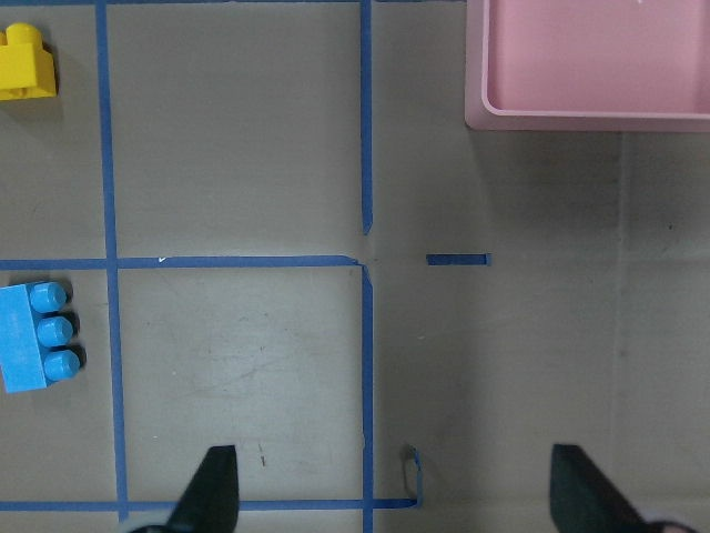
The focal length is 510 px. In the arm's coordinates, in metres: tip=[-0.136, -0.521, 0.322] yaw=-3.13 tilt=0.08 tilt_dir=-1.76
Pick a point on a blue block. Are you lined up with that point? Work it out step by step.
Blue block: at (36, 358)
Spot straight below the gripper: (368, 316)
Offset right in the image ≈ -0.299 m
Offset up in the image ≈ -0.027 m
Image right, in the arm's axes = (cos(yaw), sin(yaw)) = (cos(-3.13), sin(-3.13)) = (-1.000, -0.012)
Image up, in the arm's axes = (-sin(yaw), cos(yaw)) = (0.012, -1.000)
Move = offset right * image right + offset up * image up = -0.299 * (-1.000, -0.012) + (-0.027) * (0.012, -1.000) = (0.299, 0.031) m
Target = tip + move = (-0.136, -0.521) + (0.299, 0.031) = (0.163, -0.490) m
Length of the move = sqrt(0.299^2 + 0.031^2) = 0.301 m
Lined up (within 0.02 m)? 0.301 >= 0.02, so no
